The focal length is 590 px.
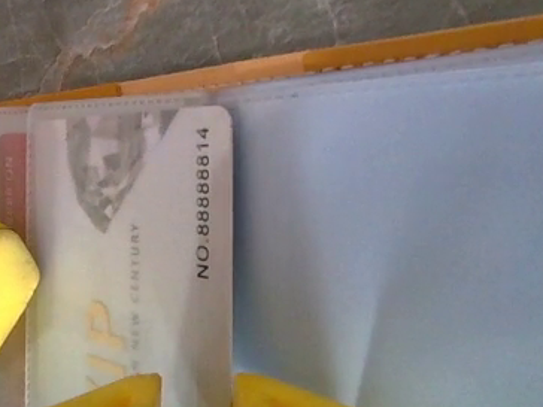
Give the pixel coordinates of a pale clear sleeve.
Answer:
(416, 249)

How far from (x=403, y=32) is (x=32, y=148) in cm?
8.1

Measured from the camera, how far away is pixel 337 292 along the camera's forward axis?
3.58 inches

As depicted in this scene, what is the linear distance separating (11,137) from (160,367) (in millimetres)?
64

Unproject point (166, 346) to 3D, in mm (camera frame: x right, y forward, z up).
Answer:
(-19, 104, -26)

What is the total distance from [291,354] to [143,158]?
4.2cm

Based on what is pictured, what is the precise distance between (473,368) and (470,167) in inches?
1.07

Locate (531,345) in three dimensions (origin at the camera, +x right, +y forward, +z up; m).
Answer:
(0.033, 0.078, -0.018)

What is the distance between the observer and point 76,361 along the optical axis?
118mm

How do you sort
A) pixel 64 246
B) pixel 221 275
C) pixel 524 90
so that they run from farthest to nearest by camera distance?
pixel 64 246 > pixel 221 275 > pixel 524 90

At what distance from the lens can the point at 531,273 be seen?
0.077 metres

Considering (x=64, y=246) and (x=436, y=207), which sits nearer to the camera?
(x=436, y=207)

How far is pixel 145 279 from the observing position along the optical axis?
0.344 ft

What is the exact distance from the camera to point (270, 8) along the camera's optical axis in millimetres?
98

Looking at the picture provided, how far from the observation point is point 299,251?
0.307 feet

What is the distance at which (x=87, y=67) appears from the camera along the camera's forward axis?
0.122 m

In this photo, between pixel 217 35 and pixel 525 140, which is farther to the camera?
pixel 217 35

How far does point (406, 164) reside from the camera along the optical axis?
0.272 feet
